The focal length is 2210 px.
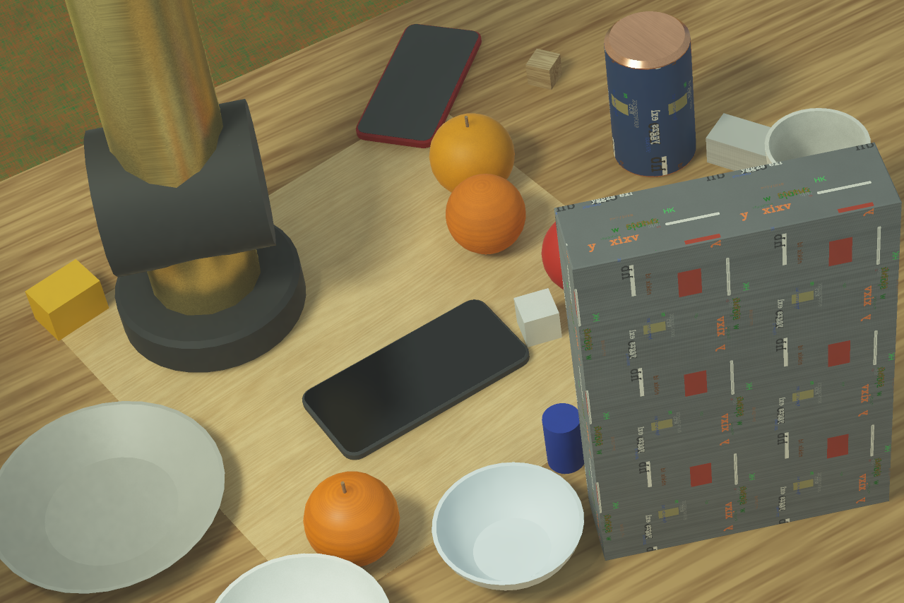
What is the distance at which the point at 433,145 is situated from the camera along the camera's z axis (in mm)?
1739

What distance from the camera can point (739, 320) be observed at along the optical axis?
1353 mm

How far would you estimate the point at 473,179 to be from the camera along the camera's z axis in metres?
1.690

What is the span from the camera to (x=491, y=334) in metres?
1.649

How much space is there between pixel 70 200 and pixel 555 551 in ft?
1.821

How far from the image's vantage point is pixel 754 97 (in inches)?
71.01

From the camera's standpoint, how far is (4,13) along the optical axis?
10.332 ft

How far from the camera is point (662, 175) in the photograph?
1747 mm

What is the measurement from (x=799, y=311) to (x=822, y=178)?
8.7 cm

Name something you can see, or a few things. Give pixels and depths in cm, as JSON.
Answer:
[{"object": "block", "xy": [537, 317], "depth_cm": 162.9}, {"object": "bowl", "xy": [508, 525], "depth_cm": 153.1}]

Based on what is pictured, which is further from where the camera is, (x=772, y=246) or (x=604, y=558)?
(x=604, y=558)

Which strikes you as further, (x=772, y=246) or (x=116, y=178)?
(x=116, y=178)

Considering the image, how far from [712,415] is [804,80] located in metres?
0.486

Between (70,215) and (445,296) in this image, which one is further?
(70,215)

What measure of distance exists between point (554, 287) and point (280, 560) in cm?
33.2

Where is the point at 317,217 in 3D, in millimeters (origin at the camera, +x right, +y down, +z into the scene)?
(-108, -67, 1768)

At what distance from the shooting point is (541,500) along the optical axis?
5.018ft

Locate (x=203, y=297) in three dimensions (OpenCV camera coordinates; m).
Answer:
(-0.186, -0.003, 1.647)
